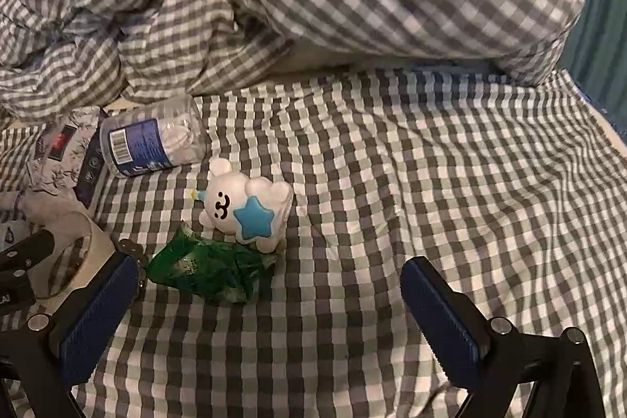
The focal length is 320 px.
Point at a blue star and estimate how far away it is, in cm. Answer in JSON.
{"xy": [255, 219], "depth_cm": 20.1}
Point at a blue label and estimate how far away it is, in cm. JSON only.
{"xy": [136, 146], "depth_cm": 25.3}
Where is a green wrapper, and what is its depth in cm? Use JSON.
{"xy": [213, 270], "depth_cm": 18.3}
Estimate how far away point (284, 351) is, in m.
0.17
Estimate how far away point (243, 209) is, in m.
0.20
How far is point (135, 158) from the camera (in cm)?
25.8
